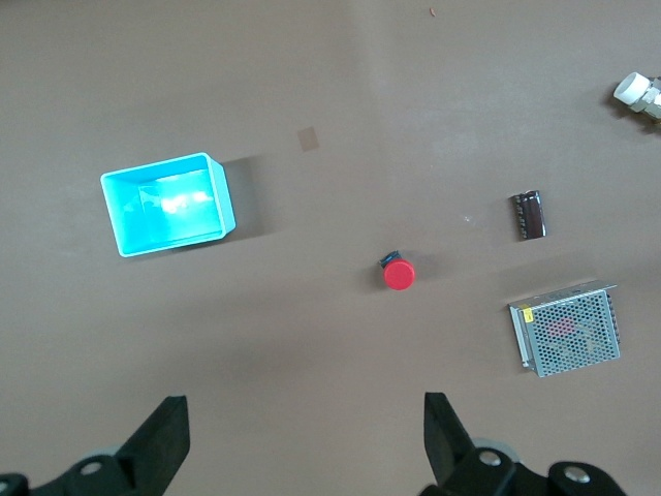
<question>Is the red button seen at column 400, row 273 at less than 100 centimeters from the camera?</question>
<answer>Yep</answer>
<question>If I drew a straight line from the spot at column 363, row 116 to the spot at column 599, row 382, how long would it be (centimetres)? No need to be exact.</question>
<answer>51 centimeters</answer>
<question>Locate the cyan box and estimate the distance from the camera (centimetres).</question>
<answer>column 166, row 205, 57 centimeters</answer>
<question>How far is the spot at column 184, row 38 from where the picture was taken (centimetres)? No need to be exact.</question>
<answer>54 centimeters</answer>
